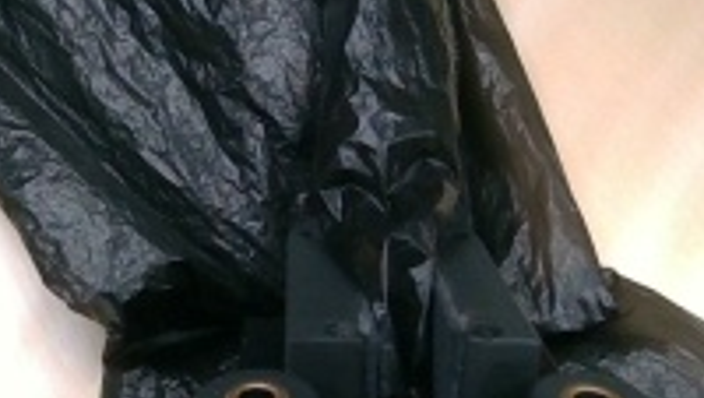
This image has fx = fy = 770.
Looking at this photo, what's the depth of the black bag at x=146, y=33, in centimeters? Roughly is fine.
11 centimeters
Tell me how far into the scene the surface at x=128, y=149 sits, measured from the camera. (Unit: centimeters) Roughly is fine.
10 centimeters
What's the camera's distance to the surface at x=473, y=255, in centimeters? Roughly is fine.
9 centimeters
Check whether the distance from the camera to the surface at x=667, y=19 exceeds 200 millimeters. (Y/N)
N
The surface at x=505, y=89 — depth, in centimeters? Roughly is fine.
11 centimeters
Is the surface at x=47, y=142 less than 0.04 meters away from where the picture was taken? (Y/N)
N
